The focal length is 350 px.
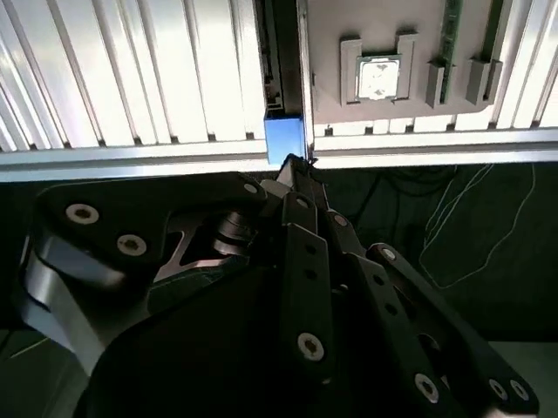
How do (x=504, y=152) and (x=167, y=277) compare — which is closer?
(x=167, y=277)

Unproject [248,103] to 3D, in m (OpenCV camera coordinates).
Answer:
(-0.029, -0.101, 0.333)

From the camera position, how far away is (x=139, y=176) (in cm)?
38.2

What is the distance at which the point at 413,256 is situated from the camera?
145.4cm

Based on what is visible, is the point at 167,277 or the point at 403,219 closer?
the point at 167,277

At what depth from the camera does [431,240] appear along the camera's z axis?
55.55 inches

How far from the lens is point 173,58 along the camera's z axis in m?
0.313

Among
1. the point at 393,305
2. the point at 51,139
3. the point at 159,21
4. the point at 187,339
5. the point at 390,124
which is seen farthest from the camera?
the point at 51,139

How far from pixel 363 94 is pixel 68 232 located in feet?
0.931

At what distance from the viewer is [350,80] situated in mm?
301

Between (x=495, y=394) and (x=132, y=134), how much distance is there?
0.363 meters

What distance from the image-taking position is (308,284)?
81 millimetres

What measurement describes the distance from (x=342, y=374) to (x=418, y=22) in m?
0.301

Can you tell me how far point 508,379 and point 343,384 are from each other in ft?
0.160

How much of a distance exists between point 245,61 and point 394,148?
0.562 feet

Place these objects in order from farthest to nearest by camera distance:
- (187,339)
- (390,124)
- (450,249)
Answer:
(450,249) → (390,124) → (187,339)

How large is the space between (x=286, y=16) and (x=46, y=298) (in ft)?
0.476

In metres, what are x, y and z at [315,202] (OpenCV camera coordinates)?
(0.015, -0.002, 0.138)

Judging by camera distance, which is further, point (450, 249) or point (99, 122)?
point (450, 249)

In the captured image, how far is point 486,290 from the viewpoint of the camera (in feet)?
5.083

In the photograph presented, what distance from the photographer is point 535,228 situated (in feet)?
4.480

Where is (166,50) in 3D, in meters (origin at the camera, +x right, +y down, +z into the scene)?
(-0.101, -0.142, 0.310)

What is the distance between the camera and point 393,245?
142.7 centimetres
